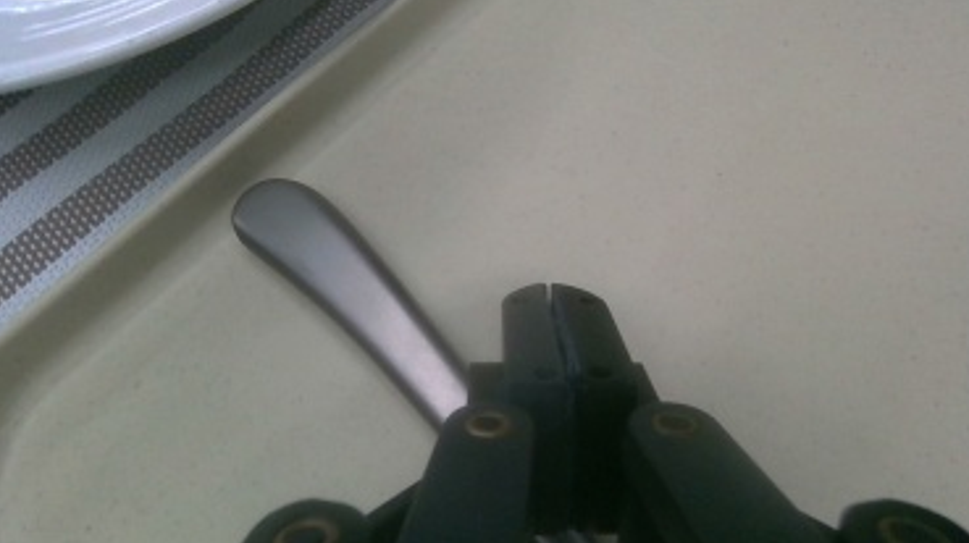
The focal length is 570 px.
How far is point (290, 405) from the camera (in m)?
0.112
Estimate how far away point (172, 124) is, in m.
0.137
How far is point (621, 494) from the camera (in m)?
0.077
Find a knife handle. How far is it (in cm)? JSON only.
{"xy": [334, 276], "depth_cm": 11.3}
